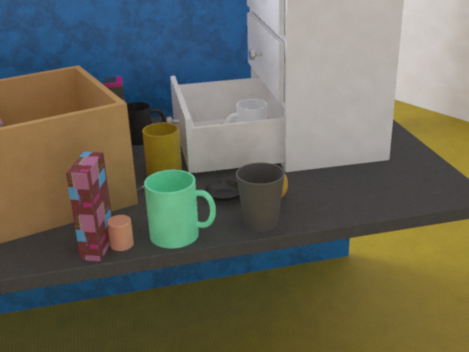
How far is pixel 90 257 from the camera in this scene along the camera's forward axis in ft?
3.602

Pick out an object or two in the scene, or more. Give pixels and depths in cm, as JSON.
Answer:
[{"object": "cup", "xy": [260, 196], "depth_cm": 112.3}, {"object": "mug", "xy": [162, 147], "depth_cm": 132.3}]

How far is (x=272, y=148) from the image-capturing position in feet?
4.534

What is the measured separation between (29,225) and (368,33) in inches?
30.75

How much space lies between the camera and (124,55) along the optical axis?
1658 mm

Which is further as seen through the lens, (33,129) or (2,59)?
(2,59)

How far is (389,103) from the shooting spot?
136.4 cm

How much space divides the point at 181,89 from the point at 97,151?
44.9 centimetres

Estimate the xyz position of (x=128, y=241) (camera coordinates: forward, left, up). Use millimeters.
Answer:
(1124, 193, -119)

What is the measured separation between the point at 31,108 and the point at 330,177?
2.247ft

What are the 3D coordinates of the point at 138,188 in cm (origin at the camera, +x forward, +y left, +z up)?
(132.4, 20.5, -2.7)

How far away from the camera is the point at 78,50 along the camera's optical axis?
1624mm

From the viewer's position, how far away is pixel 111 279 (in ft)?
6.432

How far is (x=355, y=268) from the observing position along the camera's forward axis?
2.075 metres

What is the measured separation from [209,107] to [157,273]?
645 millimetres

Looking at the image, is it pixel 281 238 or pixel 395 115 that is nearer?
pixel 281 238

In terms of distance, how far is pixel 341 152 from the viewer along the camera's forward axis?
1396 millimetres

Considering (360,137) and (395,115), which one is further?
(395,115)
